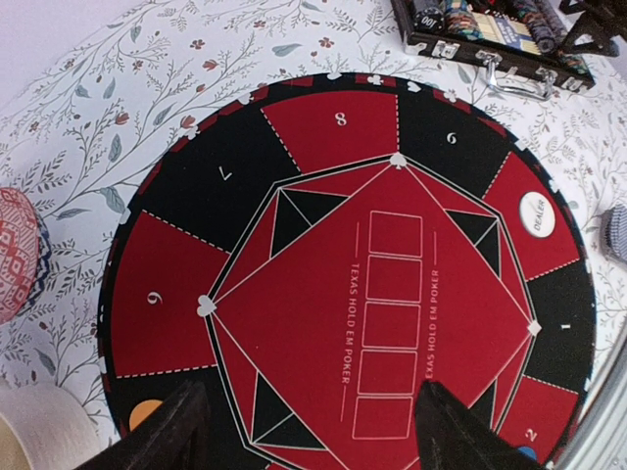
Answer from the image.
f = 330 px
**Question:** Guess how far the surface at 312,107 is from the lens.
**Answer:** It's about 29.5 cm away.

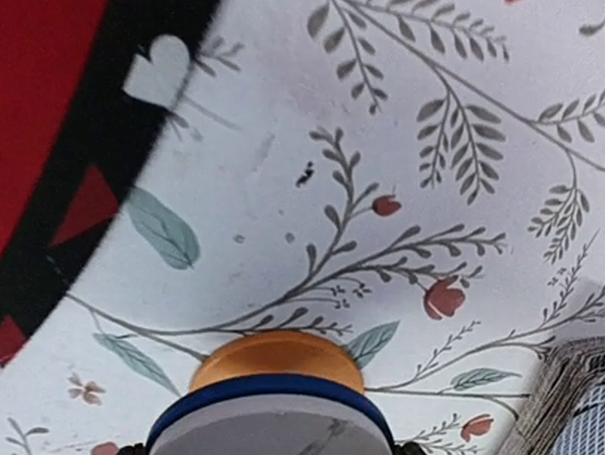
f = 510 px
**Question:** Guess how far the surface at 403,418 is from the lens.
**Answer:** It's about 14.5 cm away.

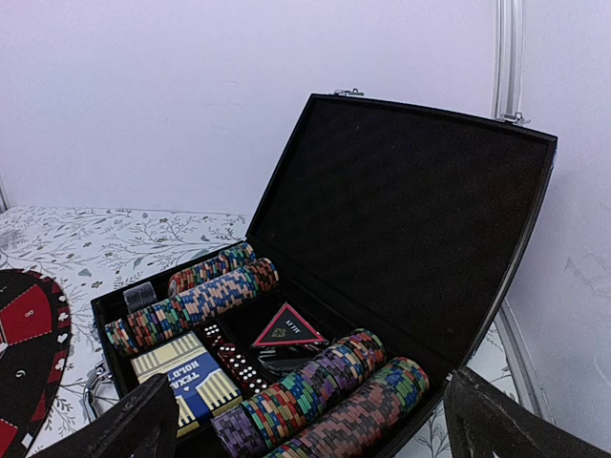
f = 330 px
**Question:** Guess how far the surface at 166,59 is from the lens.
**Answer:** It's about 45.0 cm away.

